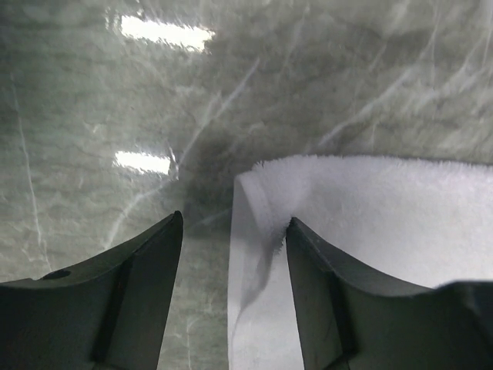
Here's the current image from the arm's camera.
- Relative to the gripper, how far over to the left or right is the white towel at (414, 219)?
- right by 96 mm
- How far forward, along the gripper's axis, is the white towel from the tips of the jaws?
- 8 mm
